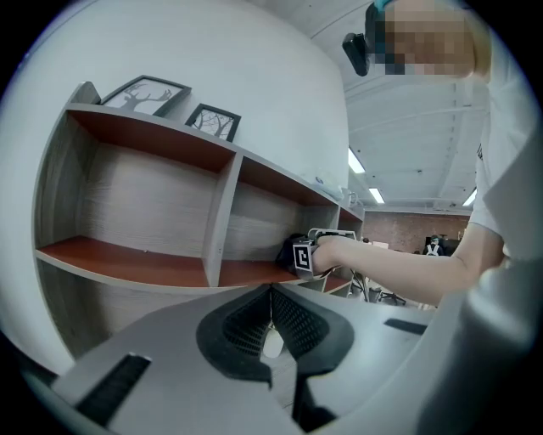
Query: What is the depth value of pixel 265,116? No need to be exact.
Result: approx. 0.35 m
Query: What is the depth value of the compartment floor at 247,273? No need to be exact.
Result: approx. 0.26 m
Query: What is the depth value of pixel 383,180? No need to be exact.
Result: approx. 2.55 m
